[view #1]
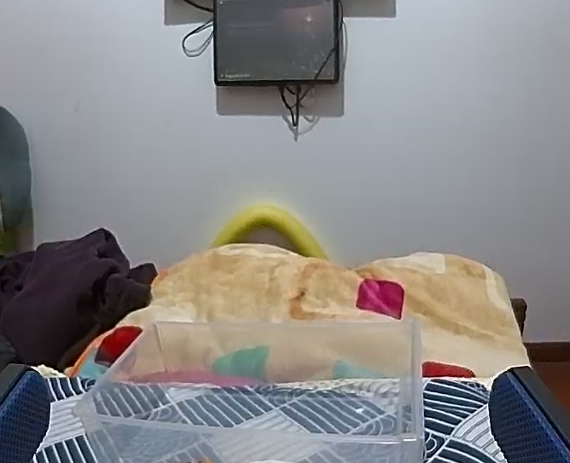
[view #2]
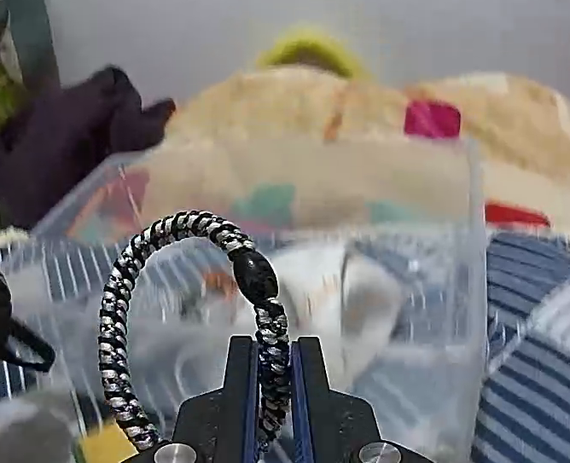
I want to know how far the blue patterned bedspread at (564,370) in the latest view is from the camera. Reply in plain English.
The image puts the blue patterned bedspread at (564,370) in the latest view at a depth of 8.4 inches.

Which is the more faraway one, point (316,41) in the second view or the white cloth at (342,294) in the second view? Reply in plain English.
Of point (316,41) in the second view and the white cloth at (342,294) in the second view, the more remote from the camera is point (316,41) in the second view.

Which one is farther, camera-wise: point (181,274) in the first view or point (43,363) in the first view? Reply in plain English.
Comparing how far point (181,274) in the first view and point (43,363) in the first view are from the camera, the farther is point (181,274) in the first view.

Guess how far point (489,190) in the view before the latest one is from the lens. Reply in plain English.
The range from the camera to point (489,190) in the view before the latest one is 64.0 inches.

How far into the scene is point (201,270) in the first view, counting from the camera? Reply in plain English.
Seen from the camera, point (201,270) in the first view lies at a depth of 39.9 inches.

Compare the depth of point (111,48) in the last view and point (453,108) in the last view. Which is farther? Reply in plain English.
Of point (111,48) in the last view and point (453,108) in the last view, the more remote from the camera is point (111,48) in the last view.

